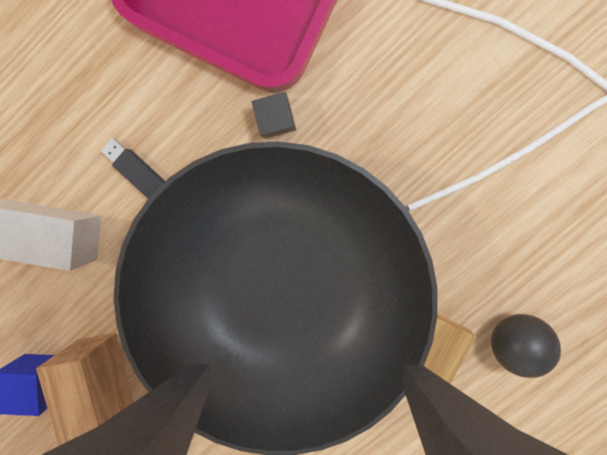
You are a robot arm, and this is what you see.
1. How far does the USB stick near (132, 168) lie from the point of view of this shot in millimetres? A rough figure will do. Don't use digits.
Two hundred seventy-one millimetres.
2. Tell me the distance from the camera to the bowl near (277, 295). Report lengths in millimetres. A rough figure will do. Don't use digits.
Two hundred eighty-four millimetres.
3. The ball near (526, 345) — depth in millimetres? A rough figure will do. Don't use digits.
Two hundred forty-eight millimetres.
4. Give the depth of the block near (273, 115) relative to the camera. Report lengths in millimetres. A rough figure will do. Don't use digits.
Two hundred fifty millimetres.
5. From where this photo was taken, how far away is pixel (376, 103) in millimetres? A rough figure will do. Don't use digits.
Two hundred sixty-eight millimetres.
